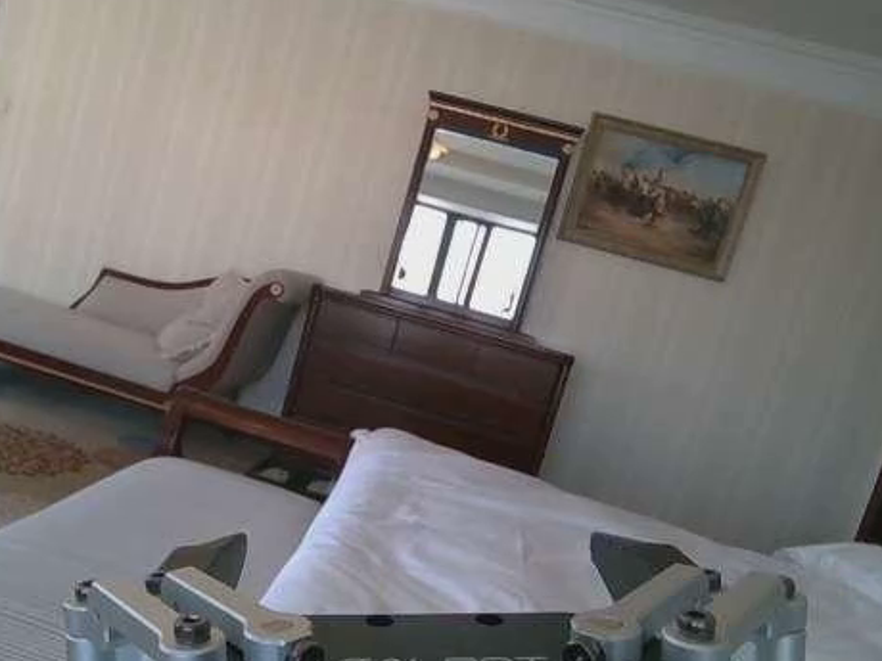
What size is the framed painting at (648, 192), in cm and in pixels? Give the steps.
Actual span ≈ 79.7 cm
Opposite edges: (578, 174), (745, 218)
Apparent span = sqrt((745 - 578)^2 + (218 - 174)^2) = 173 px
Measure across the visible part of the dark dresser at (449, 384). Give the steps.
Actual span ≈ 114.7 cm
Opposite edges: (299, 347), (555, 411)
Apparent span = sqrt((555 - 299)^2 + (411 - 347)^2) = 264 px
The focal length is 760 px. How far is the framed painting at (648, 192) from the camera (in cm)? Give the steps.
Distance from the camera = focal length * actual span / apparent span = 760 * 79.7 / 173 = 350.1 cm
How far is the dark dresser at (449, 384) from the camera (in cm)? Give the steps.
Distance from the camera = focal length * actual span / apparent span = 760 * 114.7 / 264 = 330.2 cm
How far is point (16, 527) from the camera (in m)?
1.221
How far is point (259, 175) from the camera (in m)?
3.775
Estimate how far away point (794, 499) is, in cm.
358.3
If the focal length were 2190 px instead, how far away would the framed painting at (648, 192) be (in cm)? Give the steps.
Distance from the camera = focal length * actual span / apparent span = 2190 * 79.7 / 173 = 1008.9 cm
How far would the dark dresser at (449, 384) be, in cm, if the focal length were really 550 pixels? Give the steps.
Distance from the camera = focal length * actual span / apparent span = 550 * 114.7 / 264 = 239.0 cm
